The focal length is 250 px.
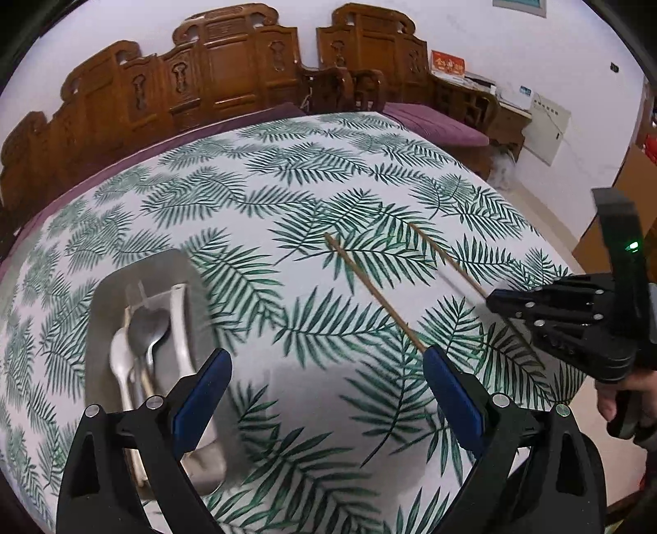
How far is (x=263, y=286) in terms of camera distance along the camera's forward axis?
0.247 metres

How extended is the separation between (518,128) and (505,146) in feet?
0.567

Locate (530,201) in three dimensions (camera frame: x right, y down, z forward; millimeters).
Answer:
(1383, -537, 1252)

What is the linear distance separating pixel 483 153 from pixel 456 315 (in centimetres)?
112.1

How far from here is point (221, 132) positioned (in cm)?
84.0

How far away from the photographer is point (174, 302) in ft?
0.687

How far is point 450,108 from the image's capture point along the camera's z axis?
107.0 centimetres

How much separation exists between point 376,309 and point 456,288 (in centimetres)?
9.6

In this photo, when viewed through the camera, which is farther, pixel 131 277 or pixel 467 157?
pixel 467 157

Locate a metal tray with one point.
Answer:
(103, 311)

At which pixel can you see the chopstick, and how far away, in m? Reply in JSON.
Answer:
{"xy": [447, 258], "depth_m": 0.273}

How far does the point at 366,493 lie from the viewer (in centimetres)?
13.5

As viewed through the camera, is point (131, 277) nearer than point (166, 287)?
Yes

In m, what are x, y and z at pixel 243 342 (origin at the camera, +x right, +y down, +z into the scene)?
(-0.075, 0.056, 0.211)

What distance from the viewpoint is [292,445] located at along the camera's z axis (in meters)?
0.159

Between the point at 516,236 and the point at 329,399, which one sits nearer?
the point at 329,399

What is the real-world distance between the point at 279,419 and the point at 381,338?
0.111 meters

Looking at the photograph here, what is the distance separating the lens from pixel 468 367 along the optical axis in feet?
0.639

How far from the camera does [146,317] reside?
19.5 cm
